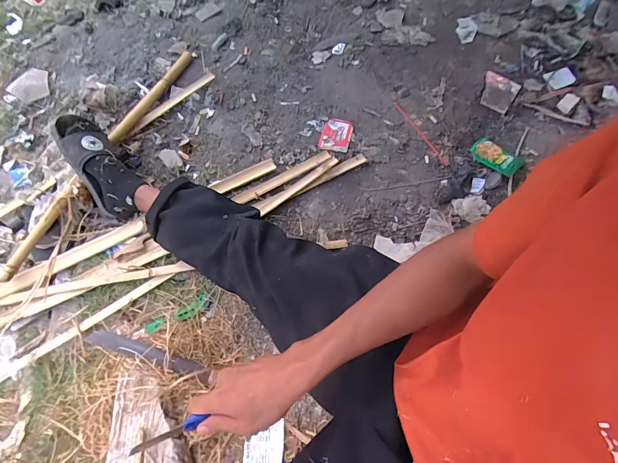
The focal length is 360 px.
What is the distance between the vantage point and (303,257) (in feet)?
1.823

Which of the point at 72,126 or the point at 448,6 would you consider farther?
the point at 448,6

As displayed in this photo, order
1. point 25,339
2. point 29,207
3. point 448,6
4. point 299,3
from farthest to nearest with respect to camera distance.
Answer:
point 299,3 → point 448,6 → point 29,207 → point 25,339

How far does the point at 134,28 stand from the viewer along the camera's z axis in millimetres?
1218

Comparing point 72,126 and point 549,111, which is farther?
point 549,111

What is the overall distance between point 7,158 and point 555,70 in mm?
1555

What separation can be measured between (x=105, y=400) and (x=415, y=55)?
1.164 meters

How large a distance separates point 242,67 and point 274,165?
41.3 cm

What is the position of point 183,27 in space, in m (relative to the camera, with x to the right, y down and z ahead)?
(-0.427, -0.694, 1.234)

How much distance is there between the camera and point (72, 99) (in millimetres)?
1057

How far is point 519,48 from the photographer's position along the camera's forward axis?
1.096m

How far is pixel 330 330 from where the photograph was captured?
0.375 metres

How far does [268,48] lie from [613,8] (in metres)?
1.082

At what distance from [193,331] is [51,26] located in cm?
125.0

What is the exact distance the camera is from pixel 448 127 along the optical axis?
96.3 cm

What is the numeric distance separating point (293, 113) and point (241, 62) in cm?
28.4

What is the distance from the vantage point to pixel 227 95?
1049mm

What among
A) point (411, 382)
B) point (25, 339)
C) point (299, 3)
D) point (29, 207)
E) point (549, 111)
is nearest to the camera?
point (411, 382)

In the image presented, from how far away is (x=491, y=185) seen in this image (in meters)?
0.904

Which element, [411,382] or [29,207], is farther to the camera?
[29,207]

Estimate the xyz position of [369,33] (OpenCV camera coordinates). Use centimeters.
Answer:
(18.9, -62.4, 114.4)

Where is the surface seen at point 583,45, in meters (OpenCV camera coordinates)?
(0.826, -0.562, 1.094)

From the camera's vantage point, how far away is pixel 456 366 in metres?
0.366
